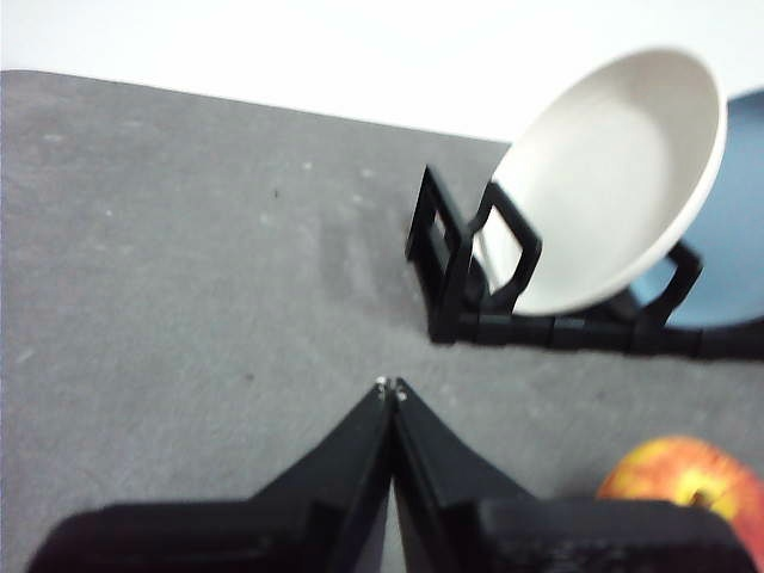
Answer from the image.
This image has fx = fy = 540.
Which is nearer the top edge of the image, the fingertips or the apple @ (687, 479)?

The fingertips.

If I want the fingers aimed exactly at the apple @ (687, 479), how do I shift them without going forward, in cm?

11.7 centimetres to the right and 7.5 centimetres down.

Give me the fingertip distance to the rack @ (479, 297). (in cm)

25.5 centimetres.

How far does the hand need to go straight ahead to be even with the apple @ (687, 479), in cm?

6.0 centimetres.

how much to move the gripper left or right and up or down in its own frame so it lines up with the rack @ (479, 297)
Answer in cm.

6.2 centimetres to the right and 6.8 centimetres down.

